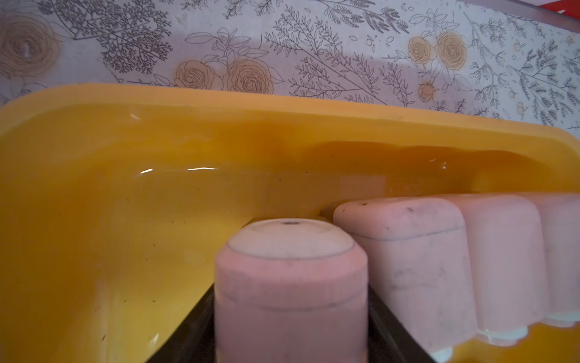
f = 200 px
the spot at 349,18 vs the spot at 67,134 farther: the spot at 349,18
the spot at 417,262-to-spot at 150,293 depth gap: 47 millimetres
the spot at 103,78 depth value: 143 millimetres
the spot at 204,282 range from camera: 148 millimetres
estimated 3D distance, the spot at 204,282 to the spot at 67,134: 113 millimetres
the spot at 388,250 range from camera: 93 millimetres
